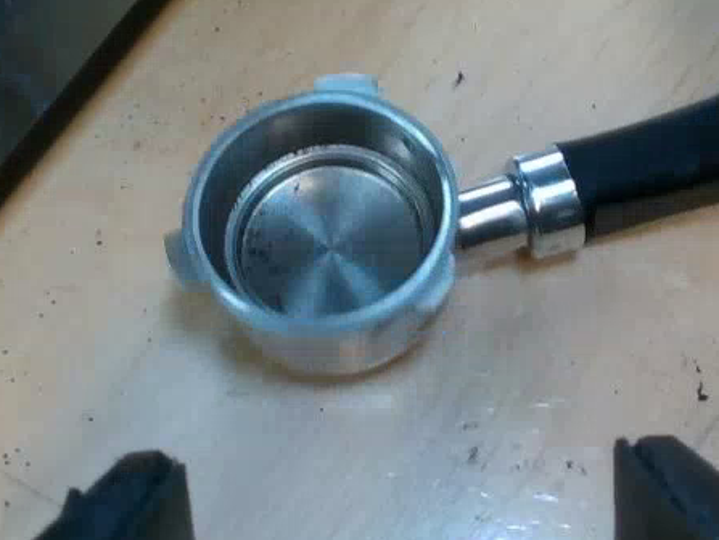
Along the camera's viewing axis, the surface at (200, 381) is 23 centimetres out.
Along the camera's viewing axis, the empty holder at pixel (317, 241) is 22 centimetres out.
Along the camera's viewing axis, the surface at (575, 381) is 23 centimetres out.
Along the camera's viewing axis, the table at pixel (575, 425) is 23 centimetres out.
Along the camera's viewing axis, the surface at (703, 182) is 23 centimetres out.
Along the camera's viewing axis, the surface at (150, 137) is 26 centimetres out.
